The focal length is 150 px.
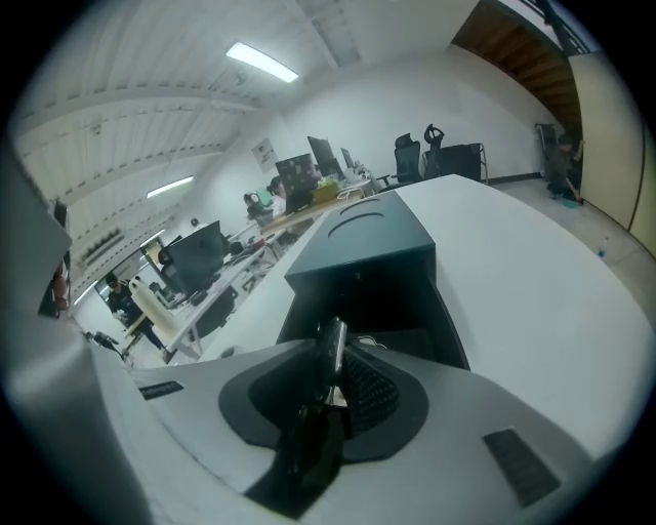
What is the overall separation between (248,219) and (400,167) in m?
4.278

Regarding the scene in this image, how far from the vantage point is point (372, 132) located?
2624 mm

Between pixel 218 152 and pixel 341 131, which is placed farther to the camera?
pixel 218 152

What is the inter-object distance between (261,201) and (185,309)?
237.6 cm

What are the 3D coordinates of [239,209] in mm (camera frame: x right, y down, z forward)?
(-2700, -1686, 4343)

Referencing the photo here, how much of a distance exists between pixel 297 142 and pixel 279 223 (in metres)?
2.781

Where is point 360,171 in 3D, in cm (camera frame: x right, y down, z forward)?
(47.9, -127.9, 194.9)

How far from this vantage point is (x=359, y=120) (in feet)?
8.328

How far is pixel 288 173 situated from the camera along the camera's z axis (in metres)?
1.254

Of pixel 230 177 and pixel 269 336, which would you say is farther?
pixel 230 177

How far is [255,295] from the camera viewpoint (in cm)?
37.5

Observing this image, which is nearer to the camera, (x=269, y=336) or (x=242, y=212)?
(x=269, y=336)

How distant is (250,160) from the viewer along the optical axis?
3.442 metres

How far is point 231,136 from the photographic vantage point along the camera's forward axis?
3240 mm

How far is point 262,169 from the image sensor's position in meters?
3.516

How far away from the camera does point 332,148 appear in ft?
9.791

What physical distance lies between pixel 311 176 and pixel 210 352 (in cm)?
158.1
